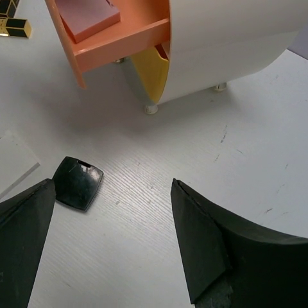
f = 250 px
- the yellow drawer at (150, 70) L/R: right
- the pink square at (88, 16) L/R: left
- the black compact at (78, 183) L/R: left
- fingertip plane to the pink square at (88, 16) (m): 0.18
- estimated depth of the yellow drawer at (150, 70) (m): 0.28
